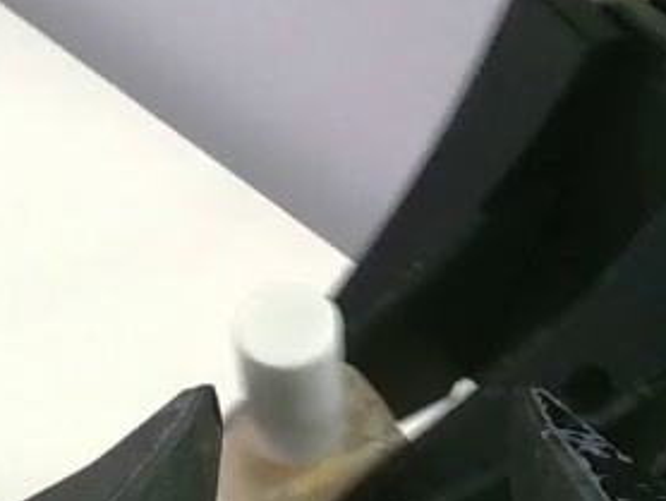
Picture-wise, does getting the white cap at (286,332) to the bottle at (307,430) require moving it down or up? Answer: Down
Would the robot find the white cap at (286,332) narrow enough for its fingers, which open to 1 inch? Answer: Yep
